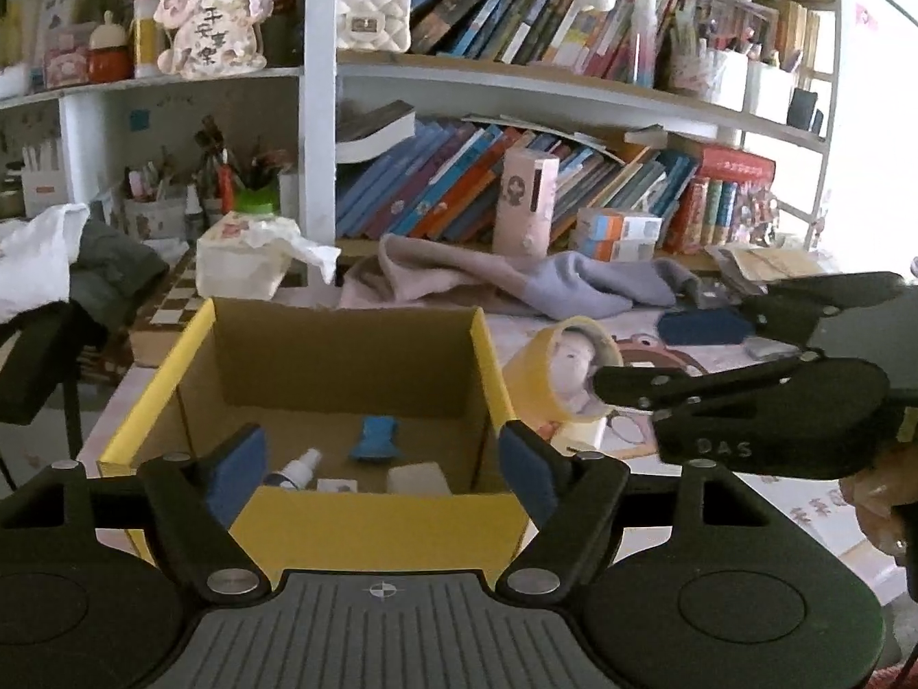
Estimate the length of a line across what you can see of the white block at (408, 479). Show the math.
Actual size ≈ 4.5 cm
Edges: (386, 479), (446, 479)
Apparent size = 446 - 386 = 60 px
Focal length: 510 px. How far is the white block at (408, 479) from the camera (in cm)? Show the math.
Depth = focal length · actual size / apparent size = 510 · 4.5 / 60 = 38.2 cm
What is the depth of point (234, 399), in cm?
46.9
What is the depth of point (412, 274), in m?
0.649
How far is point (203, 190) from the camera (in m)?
0.827
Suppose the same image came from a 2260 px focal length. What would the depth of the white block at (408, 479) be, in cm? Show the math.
Depth = focal length · actual size / apparent size = 2260 · 4.5 / 60 = 169.5 cm
